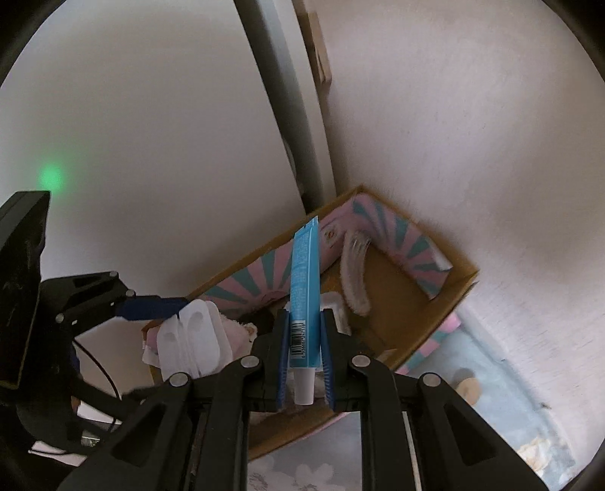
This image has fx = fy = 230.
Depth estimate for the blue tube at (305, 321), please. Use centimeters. 11.9 centimeters.
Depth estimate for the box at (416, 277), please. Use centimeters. 25.3 centimeters.
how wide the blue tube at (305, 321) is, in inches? 0.6 inches, roughly.
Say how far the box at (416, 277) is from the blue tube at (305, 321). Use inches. ~7.5 inches
